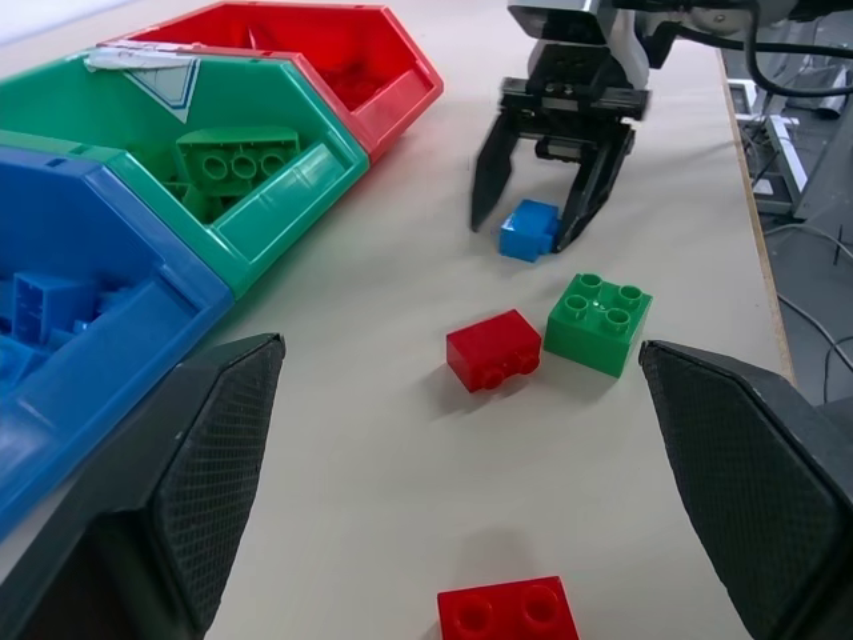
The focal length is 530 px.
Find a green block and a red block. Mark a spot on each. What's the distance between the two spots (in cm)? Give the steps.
Green block: pixel (596, 320), depth ≈ 20.3 cm
Red block: pixel (493, 350), depth ≈ 20.0 cm
Gap across the image ≈ 4.2 cm
Depth gap = 20.3 − 20.0 = 0.3 cm
Distance = √(gap across the image² + depth gap²) = √(4.2² + 0.3²) = 4.2 cm
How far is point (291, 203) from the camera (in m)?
0.244
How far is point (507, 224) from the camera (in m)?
0.254
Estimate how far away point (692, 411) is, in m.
0.085
